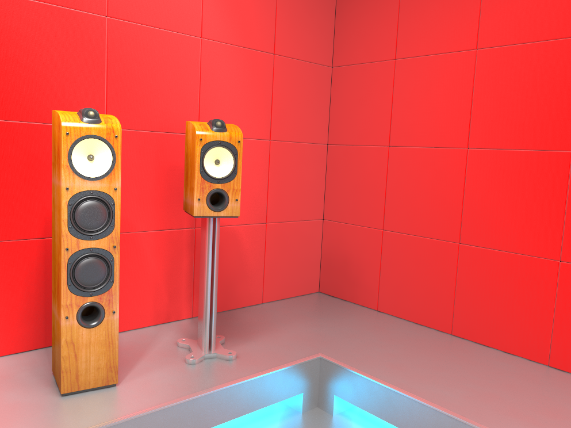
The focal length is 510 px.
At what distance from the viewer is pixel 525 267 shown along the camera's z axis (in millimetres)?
2443

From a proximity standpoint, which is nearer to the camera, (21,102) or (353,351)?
(21,102)

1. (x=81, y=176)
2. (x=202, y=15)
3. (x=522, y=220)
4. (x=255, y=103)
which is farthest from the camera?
(x=255, y=103)

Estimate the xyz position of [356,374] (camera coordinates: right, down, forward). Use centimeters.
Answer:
(31, 70, 221)

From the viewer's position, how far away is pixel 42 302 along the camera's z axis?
227cm

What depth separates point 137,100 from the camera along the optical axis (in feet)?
8.06

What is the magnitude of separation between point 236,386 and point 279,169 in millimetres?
1442

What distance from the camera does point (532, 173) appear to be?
240 centimetres

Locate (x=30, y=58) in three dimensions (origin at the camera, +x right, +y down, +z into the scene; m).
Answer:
(-1.06, -0.65, 2.12)

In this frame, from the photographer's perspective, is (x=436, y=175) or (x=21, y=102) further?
(x=436, y=175)

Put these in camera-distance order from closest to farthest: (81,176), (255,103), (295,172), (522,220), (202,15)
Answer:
1. (81,176)
2. (522,220)
3. (202,15)
4. (255,103)
5. (295,172)

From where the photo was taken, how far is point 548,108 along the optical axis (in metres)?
2.34

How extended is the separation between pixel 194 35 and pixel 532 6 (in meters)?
1.64

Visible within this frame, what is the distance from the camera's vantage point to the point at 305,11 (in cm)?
310

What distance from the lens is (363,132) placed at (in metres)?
3.15

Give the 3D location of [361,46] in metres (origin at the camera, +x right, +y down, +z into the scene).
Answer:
(0.47, -1.03, 3.12)

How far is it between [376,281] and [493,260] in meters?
0.76

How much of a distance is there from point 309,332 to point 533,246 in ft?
3.87

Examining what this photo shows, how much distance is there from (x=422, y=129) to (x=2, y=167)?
6.82 ft

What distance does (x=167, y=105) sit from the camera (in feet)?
8.41

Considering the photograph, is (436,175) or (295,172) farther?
(295,172)

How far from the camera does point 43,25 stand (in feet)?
7.03

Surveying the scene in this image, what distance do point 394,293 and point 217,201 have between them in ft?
4.13
